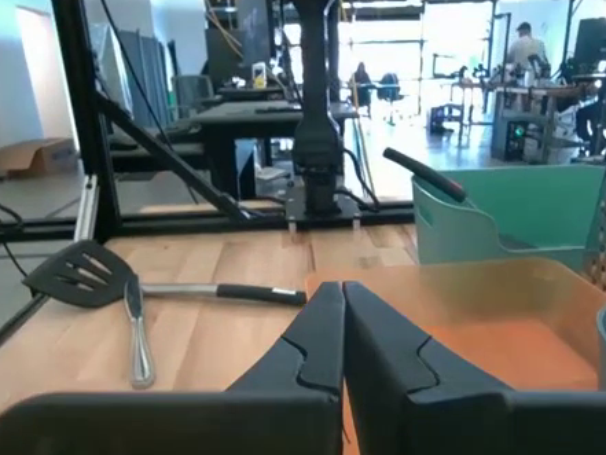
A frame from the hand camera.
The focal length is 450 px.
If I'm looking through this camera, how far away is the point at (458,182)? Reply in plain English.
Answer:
The point at (458,182) sits 59.7 cm from the camera.
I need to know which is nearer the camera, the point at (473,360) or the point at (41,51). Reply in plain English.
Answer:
The point at (473,360) and the point at (41,51) differ in depth, and the closer of them is the point at (473,360).
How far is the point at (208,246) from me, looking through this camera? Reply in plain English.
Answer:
The camera is separated from the point at (208,246) by 69.2 cm.
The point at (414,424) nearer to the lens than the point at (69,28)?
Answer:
Yep.
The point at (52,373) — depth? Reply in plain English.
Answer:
The point at (52,373) sits 40.9 cm from the camera.
